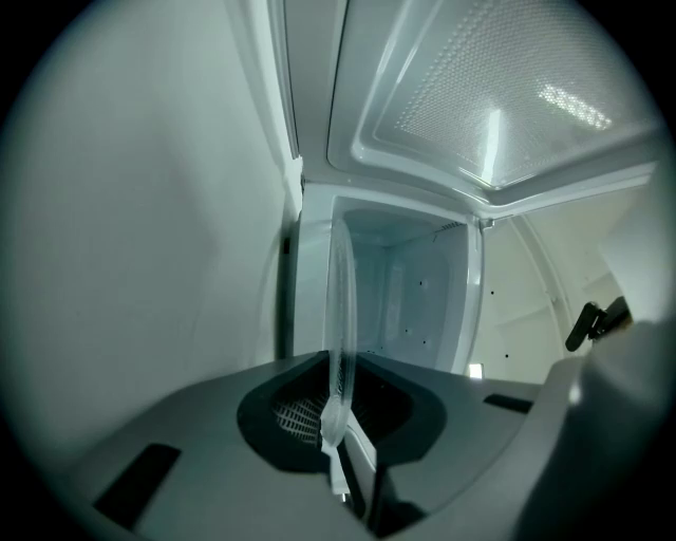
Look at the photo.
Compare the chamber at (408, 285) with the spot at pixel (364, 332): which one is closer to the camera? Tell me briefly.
The chamber at (408, 285) is nearer.
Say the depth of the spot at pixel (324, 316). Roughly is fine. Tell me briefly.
Around 132 mm.
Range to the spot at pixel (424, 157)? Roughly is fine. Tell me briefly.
95 mm.
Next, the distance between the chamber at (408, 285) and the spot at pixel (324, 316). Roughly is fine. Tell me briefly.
Straight line: 263 mm.
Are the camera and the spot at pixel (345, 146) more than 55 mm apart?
yes
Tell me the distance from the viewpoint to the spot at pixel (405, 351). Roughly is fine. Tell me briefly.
Looks like 313 mm.
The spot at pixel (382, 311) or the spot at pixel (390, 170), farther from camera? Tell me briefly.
The spot at pixel (382, 311).
